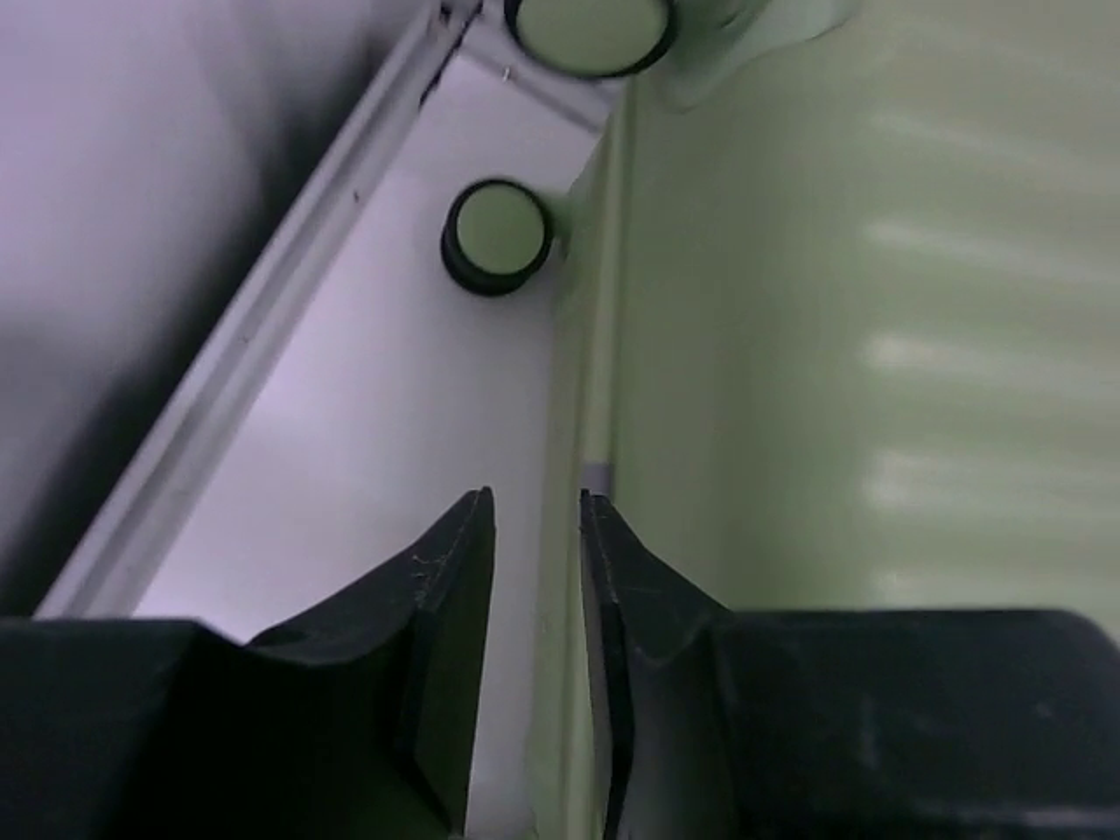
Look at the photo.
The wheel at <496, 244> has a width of 6 cm.
